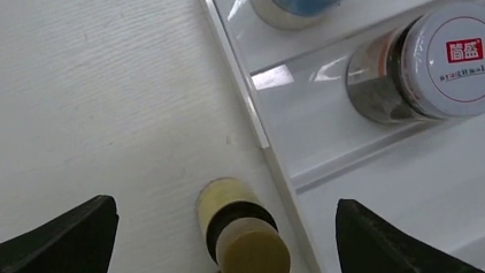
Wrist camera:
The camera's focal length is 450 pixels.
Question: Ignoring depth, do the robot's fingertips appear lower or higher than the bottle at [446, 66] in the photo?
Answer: The robot's fingertips are lower in the photo.

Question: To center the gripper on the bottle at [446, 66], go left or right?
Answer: I'm going with right.

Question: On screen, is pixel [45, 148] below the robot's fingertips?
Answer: No.

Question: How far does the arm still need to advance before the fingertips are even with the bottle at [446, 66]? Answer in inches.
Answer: The bottle at [446, 66]: 4.1 in.

